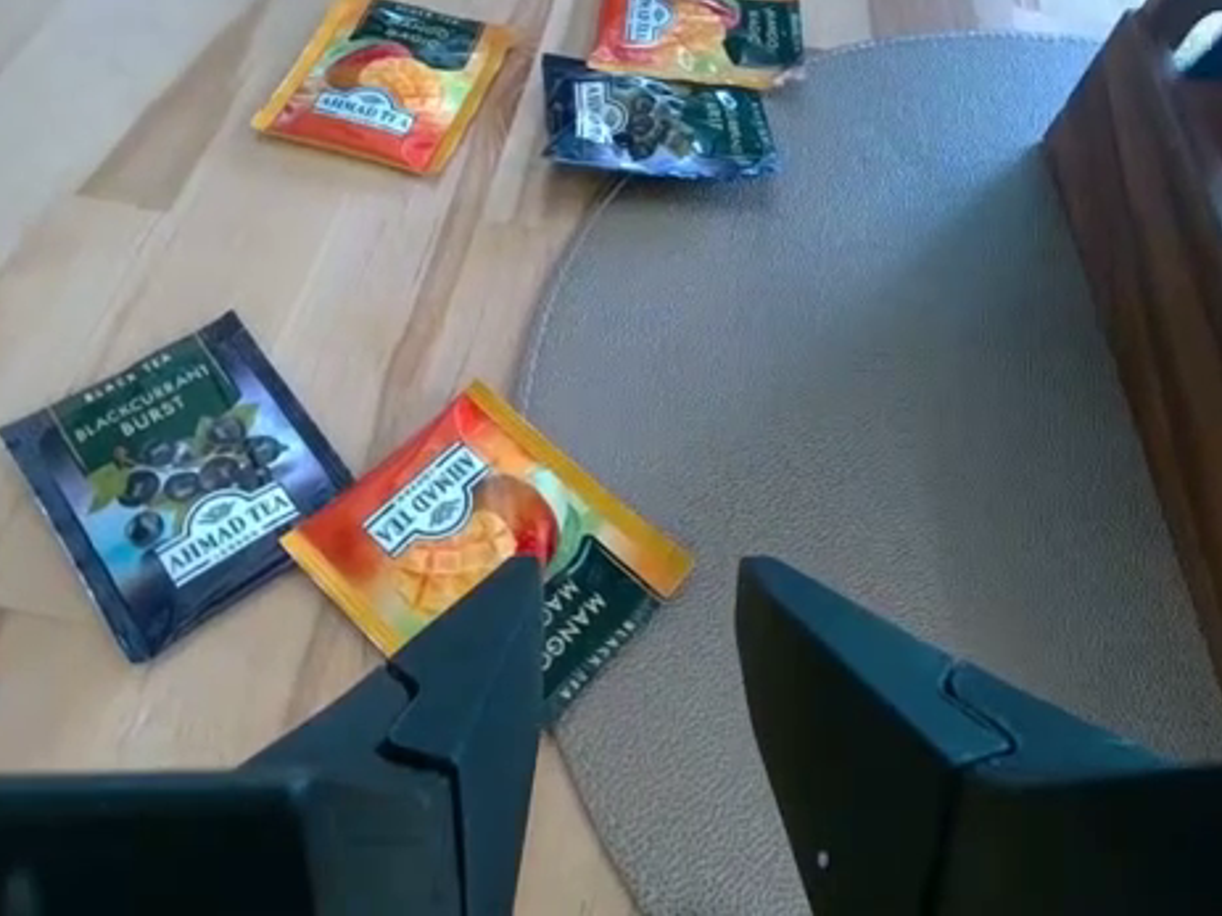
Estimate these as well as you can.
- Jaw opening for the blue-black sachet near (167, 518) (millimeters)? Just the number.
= 64
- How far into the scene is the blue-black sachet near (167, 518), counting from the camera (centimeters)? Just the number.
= 20.6
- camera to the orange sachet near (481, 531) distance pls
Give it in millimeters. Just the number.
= 206
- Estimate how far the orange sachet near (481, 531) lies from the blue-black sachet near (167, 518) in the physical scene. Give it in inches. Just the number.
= 3.0
